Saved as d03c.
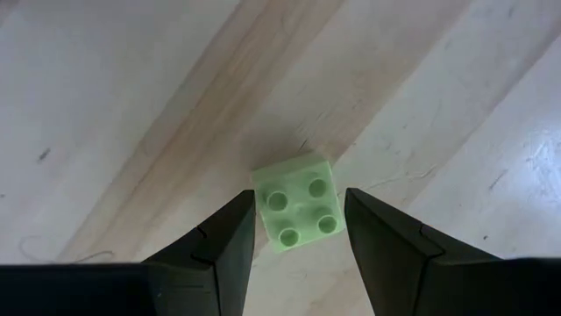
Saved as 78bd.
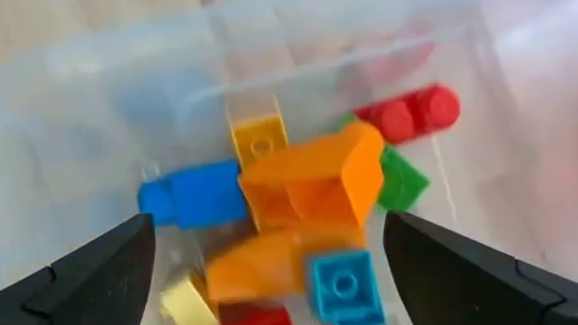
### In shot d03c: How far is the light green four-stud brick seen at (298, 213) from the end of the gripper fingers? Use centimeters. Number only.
0.6

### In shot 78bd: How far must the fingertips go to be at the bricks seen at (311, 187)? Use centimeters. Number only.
9.2

